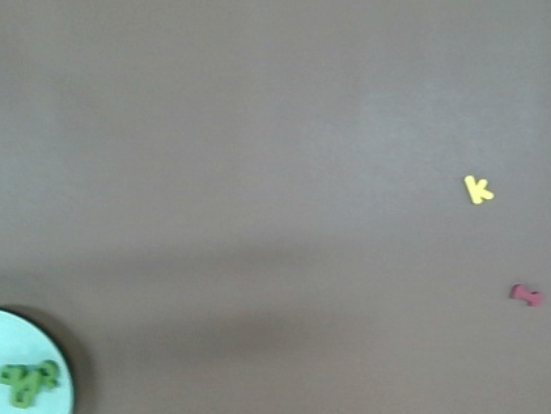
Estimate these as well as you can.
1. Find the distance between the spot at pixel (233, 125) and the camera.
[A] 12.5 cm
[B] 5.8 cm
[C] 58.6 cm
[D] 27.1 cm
[C]
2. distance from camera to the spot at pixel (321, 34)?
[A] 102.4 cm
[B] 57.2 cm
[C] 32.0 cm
[B]
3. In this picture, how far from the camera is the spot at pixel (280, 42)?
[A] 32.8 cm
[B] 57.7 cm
[B]
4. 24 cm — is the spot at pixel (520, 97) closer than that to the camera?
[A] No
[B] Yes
[A]
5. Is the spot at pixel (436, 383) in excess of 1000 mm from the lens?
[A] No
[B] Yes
[A]
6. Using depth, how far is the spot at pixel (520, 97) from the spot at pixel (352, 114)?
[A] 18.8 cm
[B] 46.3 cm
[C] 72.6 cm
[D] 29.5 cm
[A]
